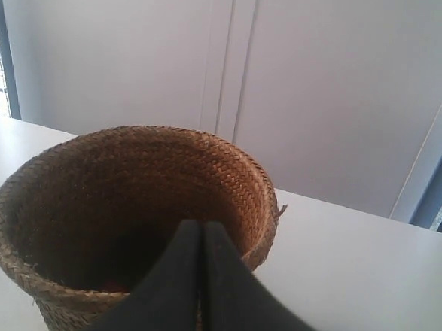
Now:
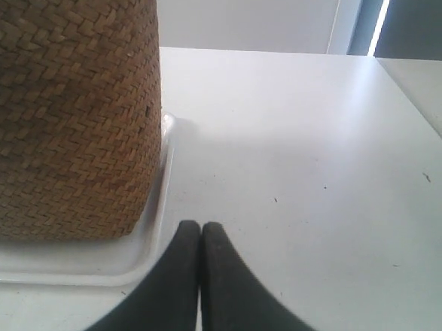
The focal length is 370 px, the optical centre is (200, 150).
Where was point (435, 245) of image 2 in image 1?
out of view
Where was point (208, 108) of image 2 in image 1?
[277, 272]
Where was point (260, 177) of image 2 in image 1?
out of view
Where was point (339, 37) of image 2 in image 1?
[422, 168]
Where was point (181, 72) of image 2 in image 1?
hidden
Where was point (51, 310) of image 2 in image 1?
out of view
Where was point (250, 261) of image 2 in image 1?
out of view
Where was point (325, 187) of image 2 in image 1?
out of view
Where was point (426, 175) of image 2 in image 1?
out of view
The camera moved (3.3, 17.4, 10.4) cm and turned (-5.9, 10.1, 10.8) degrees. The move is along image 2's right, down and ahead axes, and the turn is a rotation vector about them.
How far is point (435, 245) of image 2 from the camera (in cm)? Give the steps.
In image 1: out of view, so can't triangulate
Depth by eye ≈ 32.3 cm
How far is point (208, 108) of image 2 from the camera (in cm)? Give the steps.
In image 1: (277, 272)
Lens distortion: small
Corrected for the turn = (277, 272) rotated by (5.9, -10.1, -10.8) degrees = (227, 219)
Shift in y = 219 - 108 = 111 px
Pixels from centre = 219 - 150 = 69 px
Depth = (focal length · move down - pixels from centre · move ahead) / shift = (370 · 17.4 - 69 · 10.4) / 111 = (6438 - 717.6) / 111 = 5720.4 / 111 = 51.5 cm
